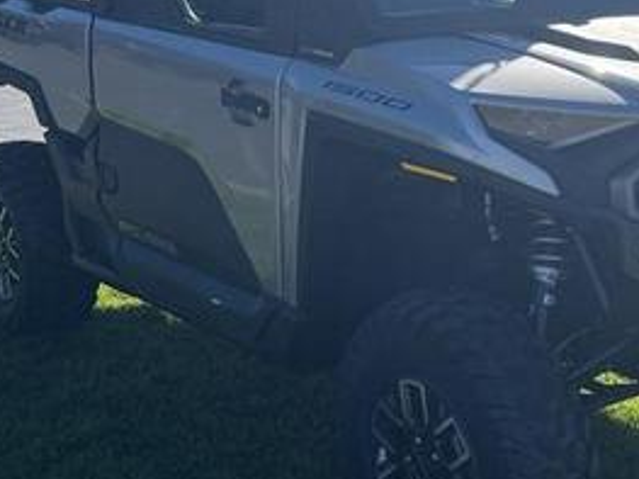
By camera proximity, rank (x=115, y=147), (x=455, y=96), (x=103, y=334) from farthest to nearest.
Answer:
(x=103, y=334) → (x=115, y=147) → (x=455, y=96)

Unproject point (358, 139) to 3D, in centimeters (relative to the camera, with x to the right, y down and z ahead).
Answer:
(11, -28, 393)

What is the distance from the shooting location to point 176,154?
483cm

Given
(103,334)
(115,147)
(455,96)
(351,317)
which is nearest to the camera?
(455,96)

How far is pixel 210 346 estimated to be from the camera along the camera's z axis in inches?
243

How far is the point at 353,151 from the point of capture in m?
4.10

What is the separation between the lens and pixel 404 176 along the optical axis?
4.11 metres

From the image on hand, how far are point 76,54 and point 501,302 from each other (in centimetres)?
233

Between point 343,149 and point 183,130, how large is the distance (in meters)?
0.82

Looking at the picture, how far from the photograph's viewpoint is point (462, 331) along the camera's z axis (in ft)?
11.9

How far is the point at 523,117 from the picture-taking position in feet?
11.9

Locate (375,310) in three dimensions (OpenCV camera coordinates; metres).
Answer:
(0.17, 0.22, 4.30)

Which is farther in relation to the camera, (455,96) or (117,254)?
(117,254)

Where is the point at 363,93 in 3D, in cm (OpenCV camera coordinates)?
(13, -41, 393)

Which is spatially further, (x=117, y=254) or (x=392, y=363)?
(x=117, y=254)

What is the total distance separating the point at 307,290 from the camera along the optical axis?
14.2 feet

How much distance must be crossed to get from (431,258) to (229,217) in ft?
2.32

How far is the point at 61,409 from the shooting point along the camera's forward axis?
214 inches

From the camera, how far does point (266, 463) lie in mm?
4891

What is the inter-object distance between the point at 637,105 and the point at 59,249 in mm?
3145

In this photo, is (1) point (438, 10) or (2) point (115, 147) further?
(2) point (115, 147)

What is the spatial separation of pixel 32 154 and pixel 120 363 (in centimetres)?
105

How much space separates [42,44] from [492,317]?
2.75 metres
